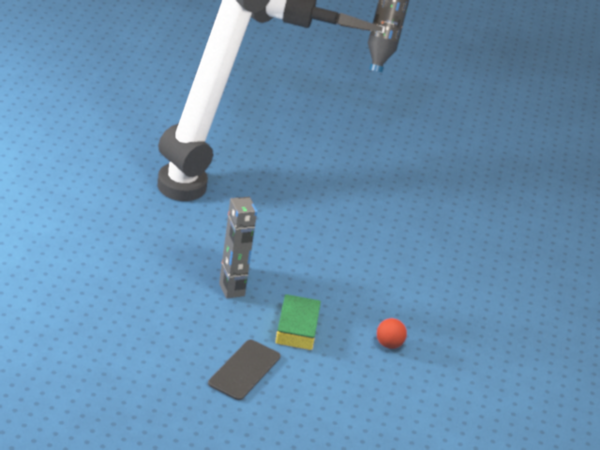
Input: What's the camera depth reading for the ball seen at (391, 333)? Report lengths in m. Tell me briefly.
Output: Approximately 2.65 metres.
Input: Checking: how far is the sponge seen at (298, 322) from the box seen at (237, 247)? Report lengths in m. Tell me briefly.
Output: approx 0.18 metres
Input: How far apart, point to point, are the phone seen at (244, 369) and the ball seen at (391, 333)? Report lengths in m. Tell me briefly.
Output: My estimate is 0.29 metres.
Input: From the spot at (304, 313), how far is the spot at (240, 207)? Report lengths in m. Tell me briefly.
Output: 0.23 metres
